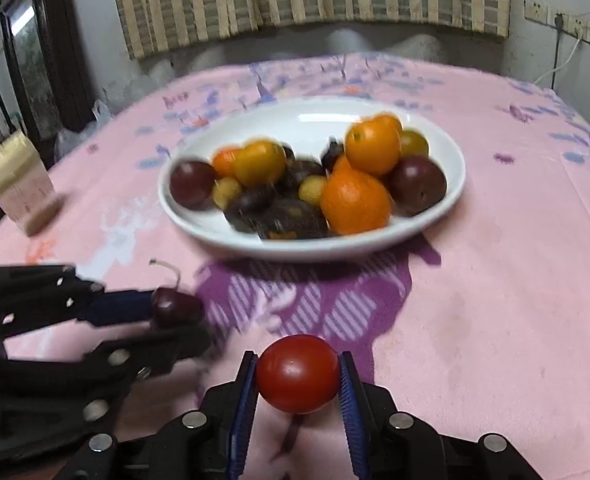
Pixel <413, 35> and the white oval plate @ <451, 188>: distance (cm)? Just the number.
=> 96.8
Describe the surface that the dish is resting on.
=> It is resting on a table covered with a pink cloth that has purple and blue patterns.
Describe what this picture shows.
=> A black gripper holds a small round red item in front of a white dish filled with orange, yellow and dark fruit-like items, on a table with a pink patterned cover.
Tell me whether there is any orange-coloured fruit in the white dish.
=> Yes, there is orange-coloured fruit in the white dish.
